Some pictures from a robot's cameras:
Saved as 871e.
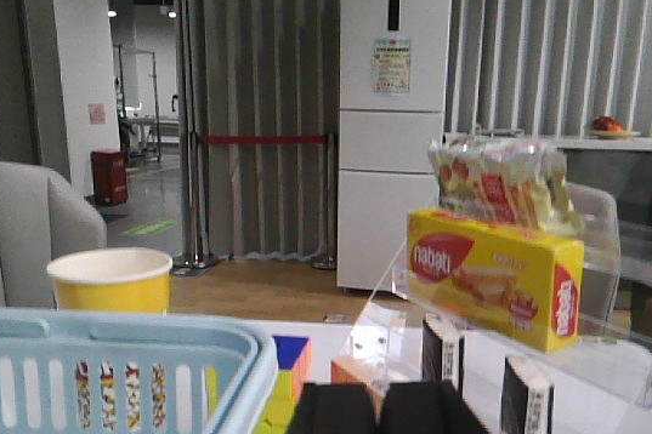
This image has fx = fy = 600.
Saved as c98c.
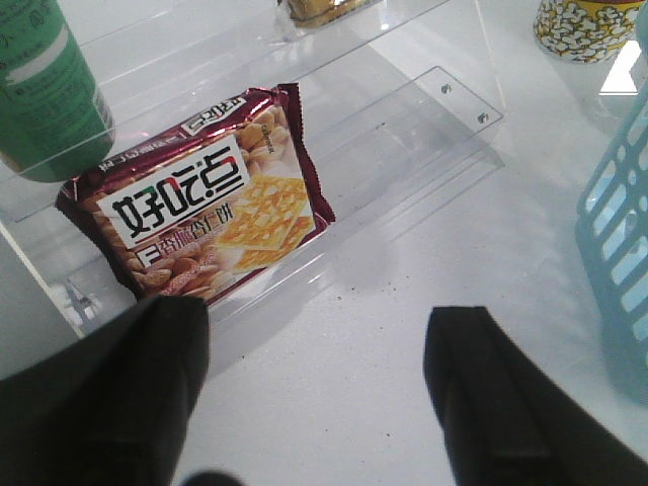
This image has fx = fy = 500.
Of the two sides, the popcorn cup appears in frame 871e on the left.
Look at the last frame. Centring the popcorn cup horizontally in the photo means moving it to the left.
